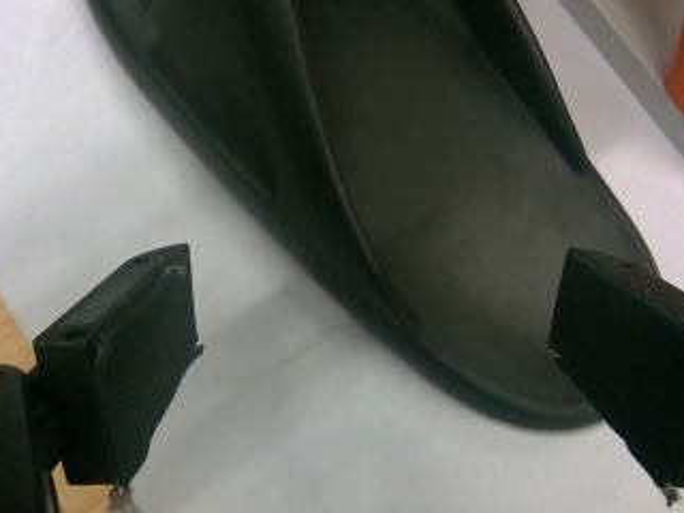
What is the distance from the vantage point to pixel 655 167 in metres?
0.18

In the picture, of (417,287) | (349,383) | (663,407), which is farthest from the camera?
(349,383)

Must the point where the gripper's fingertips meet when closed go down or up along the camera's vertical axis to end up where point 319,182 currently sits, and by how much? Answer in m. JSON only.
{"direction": "up", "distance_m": 0.030}

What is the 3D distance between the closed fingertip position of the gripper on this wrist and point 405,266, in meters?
0.04

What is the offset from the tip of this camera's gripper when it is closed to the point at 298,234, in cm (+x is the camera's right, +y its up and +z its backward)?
(-2.2, 1.5, -4.1)

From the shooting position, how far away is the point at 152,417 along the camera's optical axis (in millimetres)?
79

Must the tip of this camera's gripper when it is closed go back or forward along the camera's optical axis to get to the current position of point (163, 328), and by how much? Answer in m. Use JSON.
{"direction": "back", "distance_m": 0.030}

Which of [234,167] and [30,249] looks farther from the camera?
[30,249]

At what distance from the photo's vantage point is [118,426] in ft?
0.23

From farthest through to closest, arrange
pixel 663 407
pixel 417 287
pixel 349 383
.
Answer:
pixel 349 383
pixel 417 287
pixel 663 407

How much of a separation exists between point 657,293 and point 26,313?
0.20 metres

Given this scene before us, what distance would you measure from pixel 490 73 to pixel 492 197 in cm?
4.4

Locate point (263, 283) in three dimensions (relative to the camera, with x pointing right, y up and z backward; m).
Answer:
(-0.030, -0.010, -0.180)

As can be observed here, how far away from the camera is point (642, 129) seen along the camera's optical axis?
18.6 cm

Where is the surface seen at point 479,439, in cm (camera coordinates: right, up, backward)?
(5.2, -6.9, -17.5)

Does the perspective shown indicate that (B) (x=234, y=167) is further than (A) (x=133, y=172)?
No

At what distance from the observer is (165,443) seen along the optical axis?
0.17 m

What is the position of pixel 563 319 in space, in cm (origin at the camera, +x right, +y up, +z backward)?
(4.7, -1.3, -10.0)

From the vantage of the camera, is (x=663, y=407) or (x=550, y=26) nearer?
(x=663, y=407)

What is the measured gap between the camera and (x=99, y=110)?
0.18 metres

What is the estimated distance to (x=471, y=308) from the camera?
0.512 feet

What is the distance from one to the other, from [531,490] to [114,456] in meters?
0.16

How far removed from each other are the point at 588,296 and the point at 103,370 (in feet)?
0.28

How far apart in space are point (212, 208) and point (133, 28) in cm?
7.0

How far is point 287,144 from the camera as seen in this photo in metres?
0.15

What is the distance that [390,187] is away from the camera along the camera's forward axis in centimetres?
16.0

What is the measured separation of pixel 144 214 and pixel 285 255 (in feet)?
0.19
